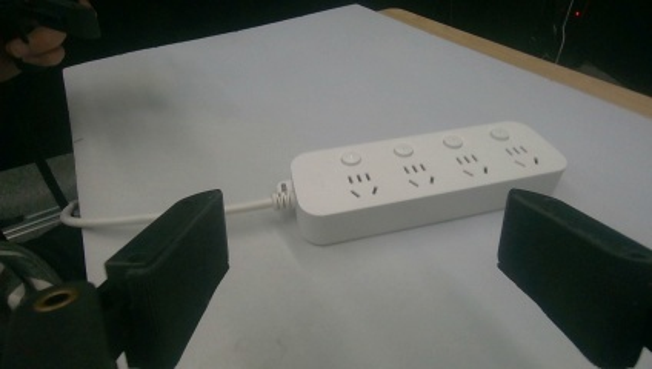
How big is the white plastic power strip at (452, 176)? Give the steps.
Actual size: about 19.9 cm
Edge pixels: (297, 201), (565, 159)
Size in the image = sqrt((565 - 297)^2 + (201 - 159)^2) = 271 px
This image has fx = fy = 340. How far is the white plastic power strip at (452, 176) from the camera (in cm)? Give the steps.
Distance from the camera = focal length * actual size / size in the image = 340 * 19.9 / 271 = 25.0 cm
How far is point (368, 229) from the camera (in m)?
0.232
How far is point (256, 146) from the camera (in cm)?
31.6
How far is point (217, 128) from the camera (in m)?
0.340
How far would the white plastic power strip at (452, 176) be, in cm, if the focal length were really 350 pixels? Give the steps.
Distance from the camera = focal length * actual size / size in the image = 350 * 19.9 / 271 = 25.7 cm
